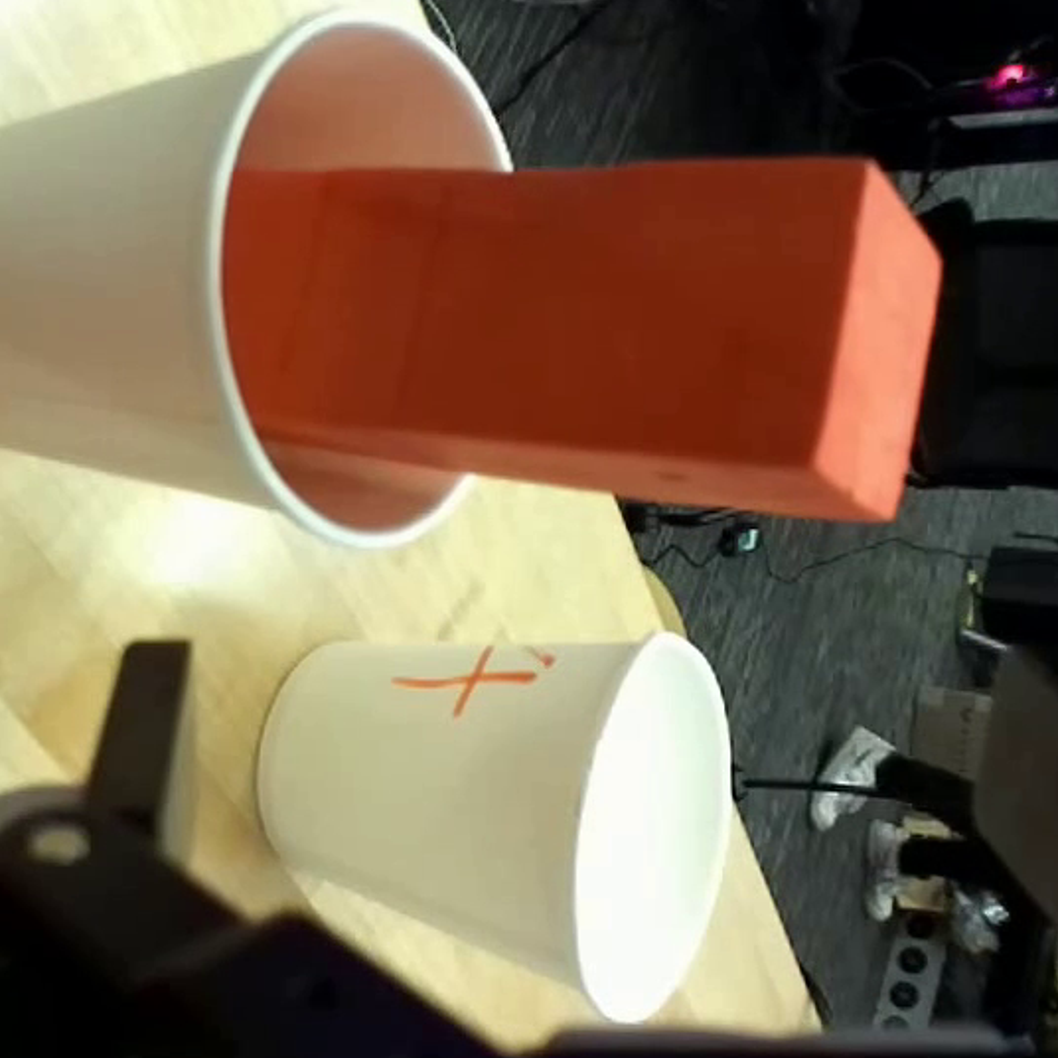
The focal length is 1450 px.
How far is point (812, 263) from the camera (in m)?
0.17
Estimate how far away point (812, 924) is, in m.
4.43
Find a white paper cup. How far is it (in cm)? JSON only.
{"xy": [490, 778], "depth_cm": 30.0}
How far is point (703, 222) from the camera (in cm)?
17.4
